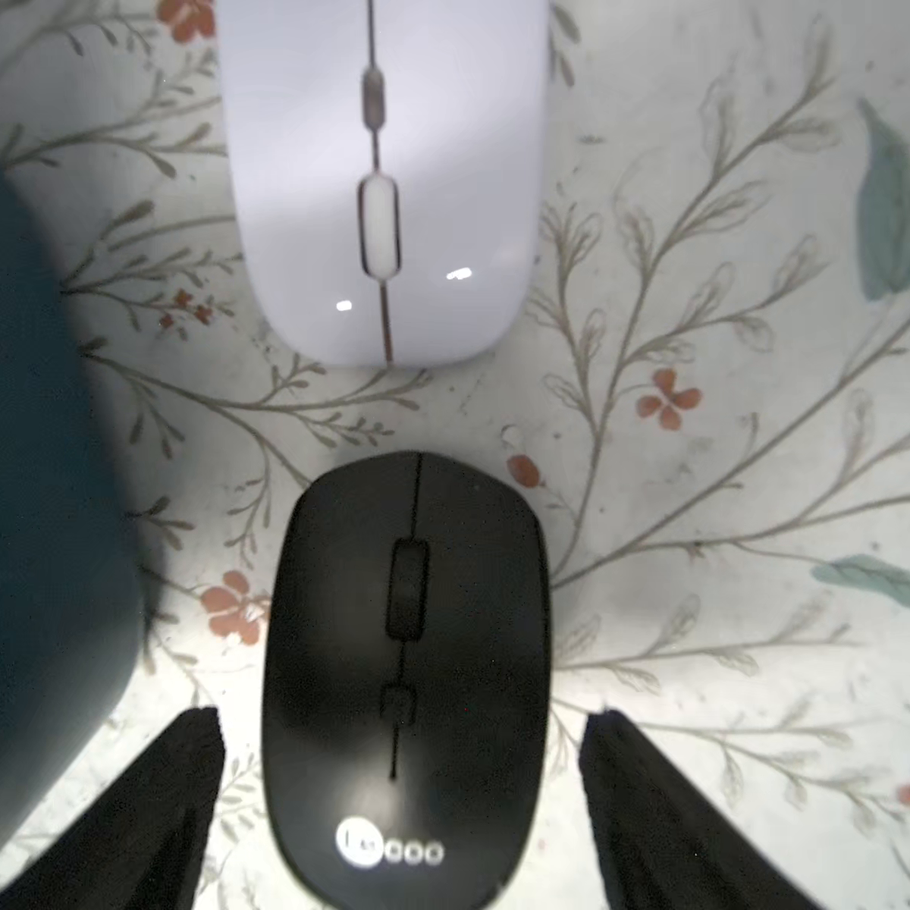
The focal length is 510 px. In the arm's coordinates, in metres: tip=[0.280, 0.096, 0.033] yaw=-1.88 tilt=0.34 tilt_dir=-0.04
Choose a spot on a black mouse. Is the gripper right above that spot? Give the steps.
Black mouse: pixel (406, 668)
Spot straight below the gripper: (413, 724)
Offset right in the image ≈ -0.001 m
Offset up in the image ≈ 0.010 m
Image right, in the arm's axes = (cos(yaw), sin(yaw)) = (cos(-1.88), sin(-1.88)) = (-0.304, -0.953)
Image up, in the arm's axes = (-sin(yaw), cos(yaw)) = (0.953, -0.304)
Move = offset right × image right + offset up × image up = -0.001 × (-0.304, -0.953) + 0.010 × (0.953, -0.304) = (0.010, -0.002) m
Goal = tip + move = (0.280, 0.096) + (0.010, -0.002) = (0.290, 0.094) m
Distance to move = √(0.010² + (-0.002)²) = 0.010 m
Lined up (within 0.02 m)? 0.010 < 0.02, so yes
